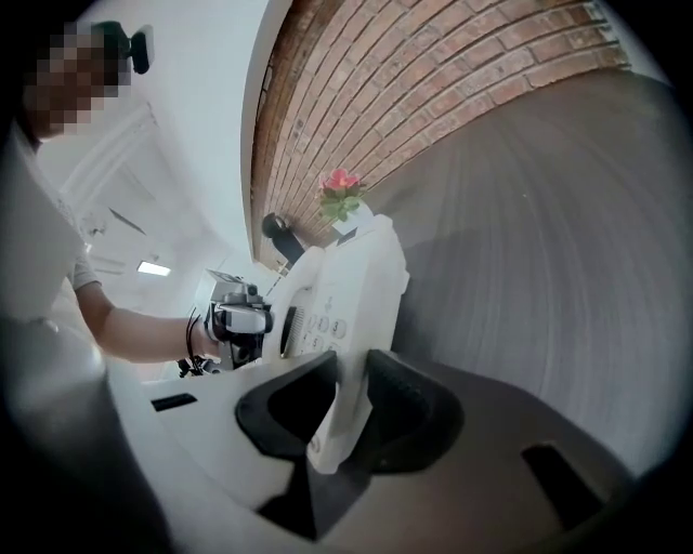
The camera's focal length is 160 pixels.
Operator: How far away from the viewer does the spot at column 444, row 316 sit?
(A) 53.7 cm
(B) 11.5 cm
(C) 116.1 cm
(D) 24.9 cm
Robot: (B)
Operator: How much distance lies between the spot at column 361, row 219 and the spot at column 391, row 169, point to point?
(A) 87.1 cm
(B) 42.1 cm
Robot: (B)
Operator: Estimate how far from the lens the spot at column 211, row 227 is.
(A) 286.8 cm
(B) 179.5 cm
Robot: (A)
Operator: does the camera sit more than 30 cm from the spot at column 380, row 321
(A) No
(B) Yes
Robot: (A)
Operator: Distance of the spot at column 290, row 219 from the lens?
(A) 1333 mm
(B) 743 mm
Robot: (A)
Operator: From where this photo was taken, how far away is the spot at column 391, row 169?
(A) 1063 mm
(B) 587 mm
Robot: (B)
